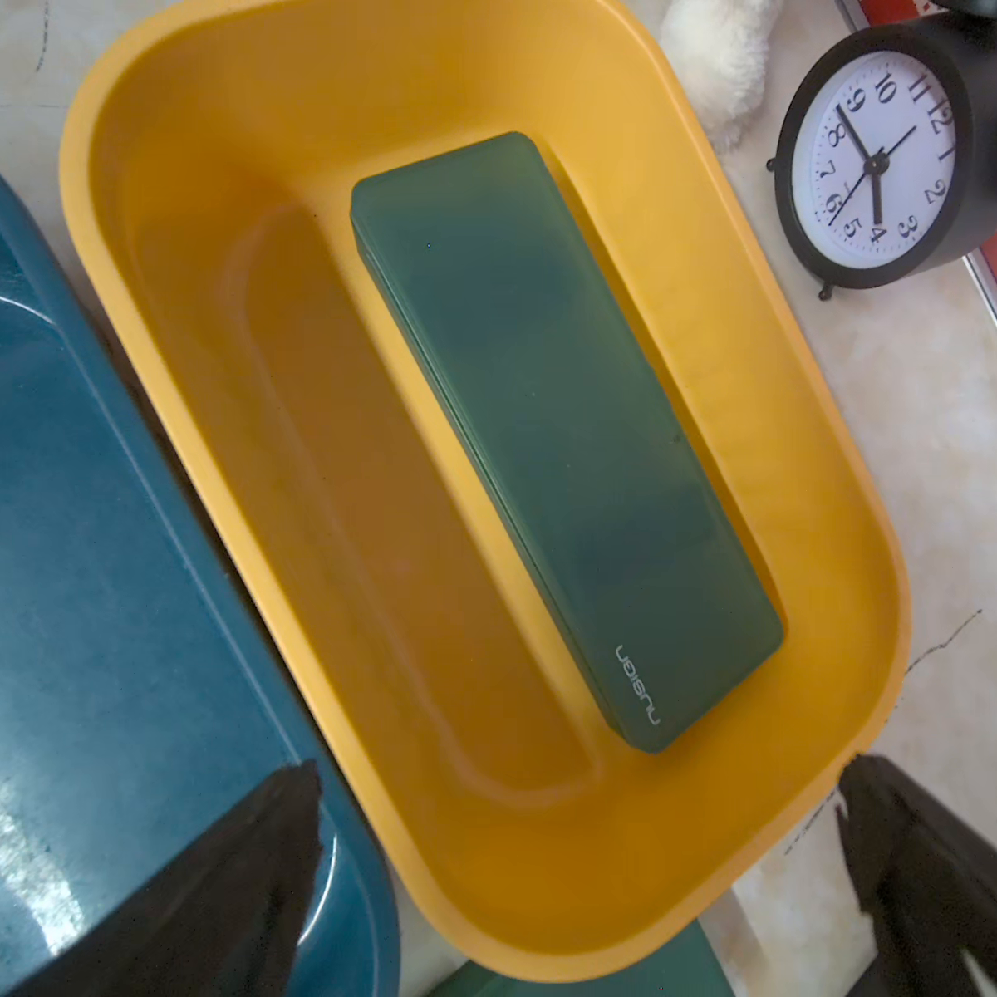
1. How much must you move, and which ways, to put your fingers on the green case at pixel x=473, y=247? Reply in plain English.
In the end effector's own frame, reaching the green case at pixel x=473, y=247 takes a move of 3.6 cm to the left, 7.2 cm up and 14.0 cm forward.
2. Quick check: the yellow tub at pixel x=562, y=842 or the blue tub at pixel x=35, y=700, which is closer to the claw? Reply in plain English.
The jaws are nearer to one of the yellow tub at pixel x=562, y=842 and the blue tub at pixel x=35, y=700, namely the yellow tub.
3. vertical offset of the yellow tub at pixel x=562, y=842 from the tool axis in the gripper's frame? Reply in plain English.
The up/down offset of the yellow tub at pixel x=562, y=842 from the tool axis, in the gripper's frame, is 7.5 cm down.
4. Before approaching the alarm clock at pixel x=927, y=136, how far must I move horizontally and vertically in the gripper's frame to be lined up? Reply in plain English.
To center the alarm clock at pixel x=927, y=136 on the tool axis, the gripper moves 12.7 cm to the right and 10.5 cm up.
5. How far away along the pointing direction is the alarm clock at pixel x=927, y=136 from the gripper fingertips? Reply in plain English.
The gripper's remaining advance to be level with the alarm clock at pixel x=927, y=136 is 17.6 cm.
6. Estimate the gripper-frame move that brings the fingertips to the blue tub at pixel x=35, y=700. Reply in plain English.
The TCP reaches the blue tub at pixel x=35, y=700 after a tool-frame translation of 15.3 cm to the left, 3.2 cm down and 5.2 cm forward.
